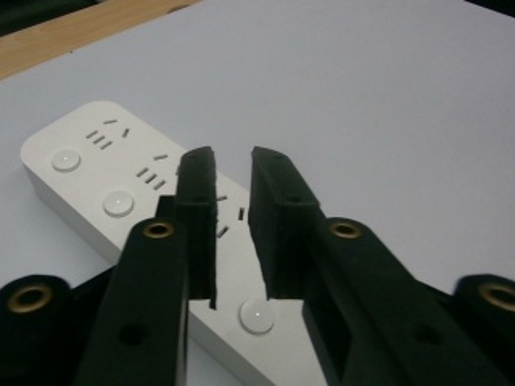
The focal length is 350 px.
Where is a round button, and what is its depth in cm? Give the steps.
Location: (256, 314)
Endpoints: (240, 316), (274, 316)
Size in the image = 274 - 240 = 34 px
True size ≈ 1.4 cm
Distance = focal length * true size / size in the image = 350 * 1.4 / 34 = 14.4 cm
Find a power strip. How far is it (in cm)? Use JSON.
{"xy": [100, 160], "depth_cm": 19.3}
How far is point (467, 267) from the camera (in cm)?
19.9
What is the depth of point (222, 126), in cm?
25.9
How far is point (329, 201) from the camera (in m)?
0.22
